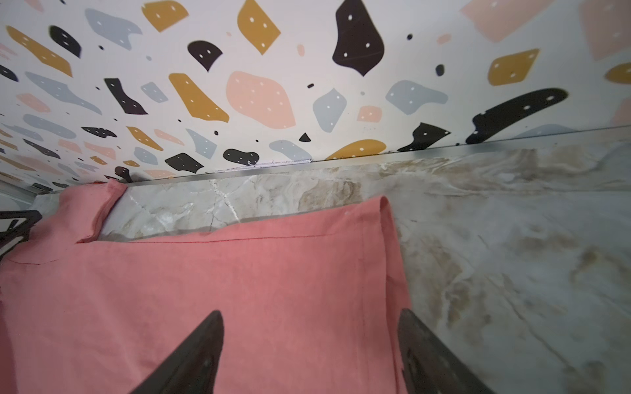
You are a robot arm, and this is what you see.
Find the distance between the spot at pixel <236, 313> and the camera.
approximately 16.9 centimetres
What's the z-distance of the spot at pixel <486, 274> from the camera?
approximately 12.1 centimetres
From the camera's viewpoint, is the spot at pixel <146, 351> closer in than the spot at pixel <455, 286>? (yes/no)
no
Which of the spot at pixel <241, 113> and the spot at pixel <433, 345> is the camera farther from?
the spot at pixel <241, 113>
How far does the spot at pixel <74, 81> lie from the point of view of this shot?
approximately 21.2 centimetres
Tell me the distance between the spot at pixel <74, 81> and the spot at pixel <455, 286>.
approximately 35.4 centimetres
